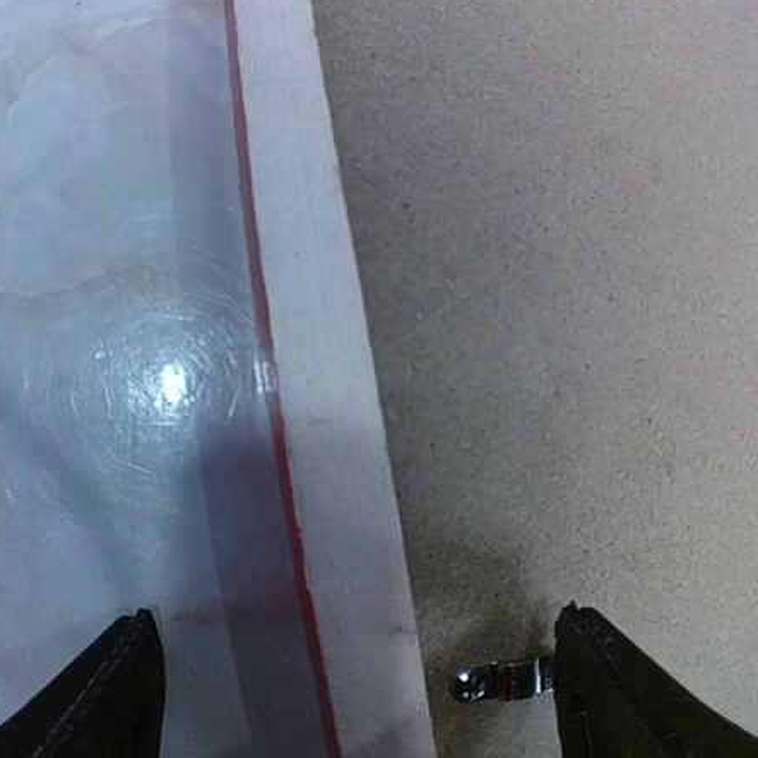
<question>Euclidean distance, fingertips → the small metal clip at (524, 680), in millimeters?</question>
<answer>34</answer>
